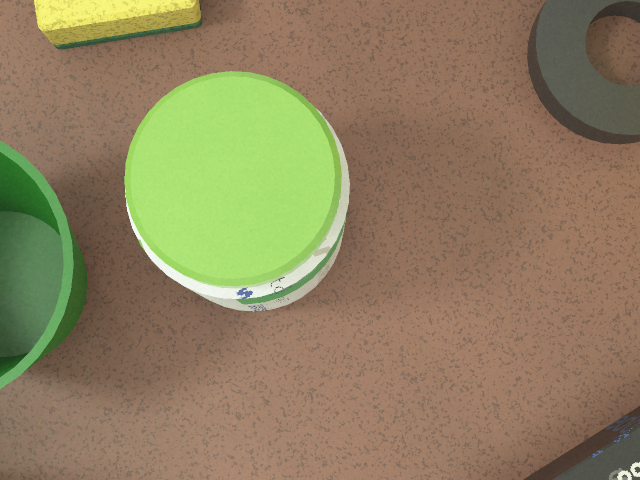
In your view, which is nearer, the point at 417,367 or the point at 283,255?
the point at 283,255

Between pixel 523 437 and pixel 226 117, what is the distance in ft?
0.595

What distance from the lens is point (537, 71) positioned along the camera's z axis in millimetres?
450

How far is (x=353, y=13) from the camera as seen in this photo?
1.531ft

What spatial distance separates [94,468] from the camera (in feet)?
1.474

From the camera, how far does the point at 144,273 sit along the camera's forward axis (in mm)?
457

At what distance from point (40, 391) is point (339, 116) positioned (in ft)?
0.502

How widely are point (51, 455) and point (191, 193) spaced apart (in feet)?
0.505

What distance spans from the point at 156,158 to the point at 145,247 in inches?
1.22

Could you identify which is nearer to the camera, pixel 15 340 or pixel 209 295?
pixel 209 295

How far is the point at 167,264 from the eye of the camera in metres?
0.345

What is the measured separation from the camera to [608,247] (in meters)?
0.457

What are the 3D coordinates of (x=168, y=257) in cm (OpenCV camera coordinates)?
(-4.3, 0.5, 34.3)

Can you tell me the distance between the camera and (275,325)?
45.5 centimetres

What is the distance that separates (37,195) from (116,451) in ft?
0.352

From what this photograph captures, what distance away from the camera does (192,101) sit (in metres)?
0.348

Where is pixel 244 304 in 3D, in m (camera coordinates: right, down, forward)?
(-0.025, 0.021, 0.396)

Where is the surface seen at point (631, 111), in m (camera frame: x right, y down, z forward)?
(0.114, -0.047, 0.443)

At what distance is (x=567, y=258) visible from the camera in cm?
45.7

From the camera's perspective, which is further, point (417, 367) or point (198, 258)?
point (417, 367)

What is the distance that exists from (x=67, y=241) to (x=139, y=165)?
0.040m
